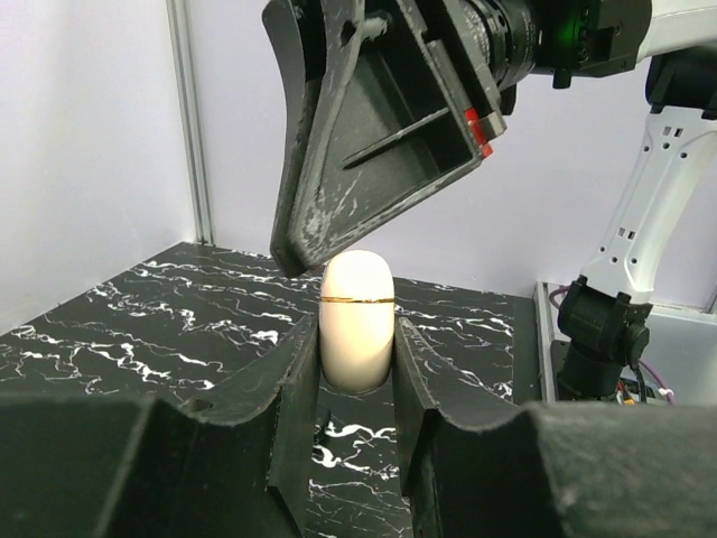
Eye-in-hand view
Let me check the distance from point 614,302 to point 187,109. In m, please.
0.838
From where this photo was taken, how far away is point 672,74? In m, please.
0.407
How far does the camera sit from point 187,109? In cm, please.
88.7
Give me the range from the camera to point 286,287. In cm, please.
77.9
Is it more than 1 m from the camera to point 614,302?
no
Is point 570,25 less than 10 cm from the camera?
no
